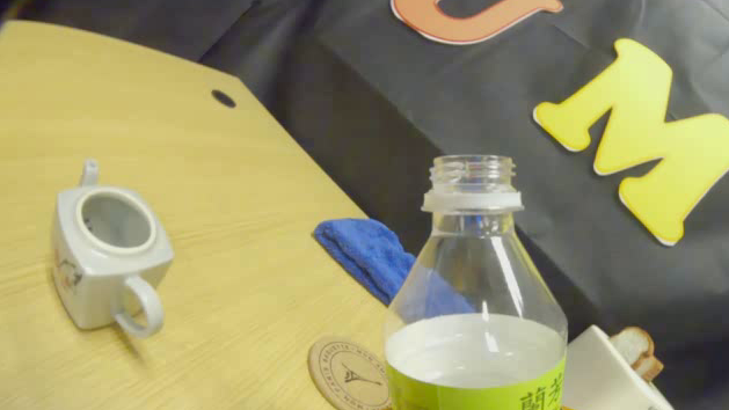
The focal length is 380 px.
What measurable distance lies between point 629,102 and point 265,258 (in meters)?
0.683

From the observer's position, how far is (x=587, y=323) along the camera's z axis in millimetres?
510

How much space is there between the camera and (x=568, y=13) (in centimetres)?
64.7

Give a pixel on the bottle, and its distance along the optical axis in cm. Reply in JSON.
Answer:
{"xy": [475, 402], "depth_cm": 8.1}

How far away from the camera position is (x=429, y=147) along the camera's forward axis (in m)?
0.688

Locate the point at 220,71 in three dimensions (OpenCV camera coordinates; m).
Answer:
(-0.452, -0.442, 0.977)

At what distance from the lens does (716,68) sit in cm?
48.6

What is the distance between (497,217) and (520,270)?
0.019 m

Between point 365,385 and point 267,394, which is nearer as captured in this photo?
point 267,394

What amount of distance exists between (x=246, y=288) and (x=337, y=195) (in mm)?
411

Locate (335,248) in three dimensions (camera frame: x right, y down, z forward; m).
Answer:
(-0.039, 0.063, 0.490)

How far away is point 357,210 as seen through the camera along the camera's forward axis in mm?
721

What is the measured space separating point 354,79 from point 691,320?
0.867m

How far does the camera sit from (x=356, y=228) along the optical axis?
1.782ft

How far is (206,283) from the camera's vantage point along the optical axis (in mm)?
302

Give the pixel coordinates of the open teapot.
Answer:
[104,246]

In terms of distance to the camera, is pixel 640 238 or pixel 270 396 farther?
pixel 640 238

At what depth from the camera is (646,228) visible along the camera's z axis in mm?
499

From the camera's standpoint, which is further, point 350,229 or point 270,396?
point 350,229
